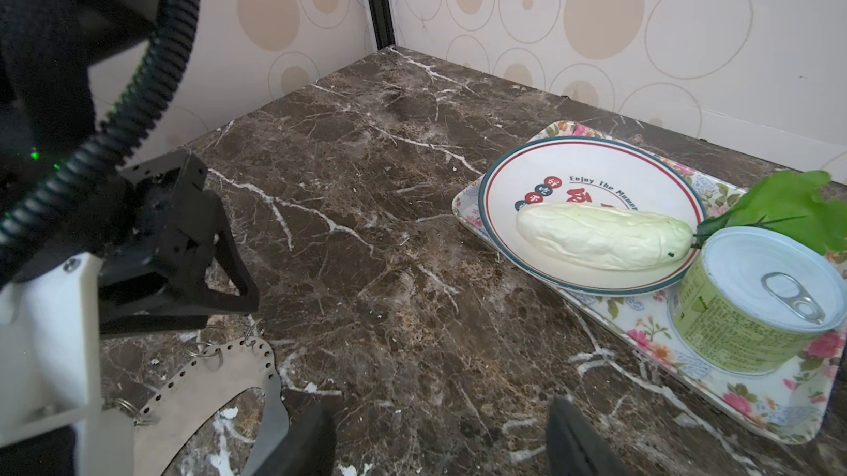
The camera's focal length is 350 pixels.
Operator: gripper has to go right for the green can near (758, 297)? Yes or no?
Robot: Yes.
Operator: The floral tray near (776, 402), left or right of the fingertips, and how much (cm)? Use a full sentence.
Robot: With respect to the gripper tips, the lateral displacement of the floral tray near (776, 402) is 22.2cm right.
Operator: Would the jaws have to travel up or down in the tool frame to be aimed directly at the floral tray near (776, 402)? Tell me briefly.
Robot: Shift down.
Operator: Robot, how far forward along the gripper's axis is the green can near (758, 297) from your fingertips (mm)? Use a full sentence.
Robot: Along the gripper's pointing direction, the green can near (758, 297) lies ahead of the fingertips by 106mm.
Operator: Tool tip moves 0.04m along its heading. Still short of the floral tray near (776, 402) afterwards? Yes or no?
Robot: Yes.
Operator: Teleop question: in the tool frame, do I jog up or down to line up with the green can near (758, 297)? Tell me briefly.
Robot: Go down.
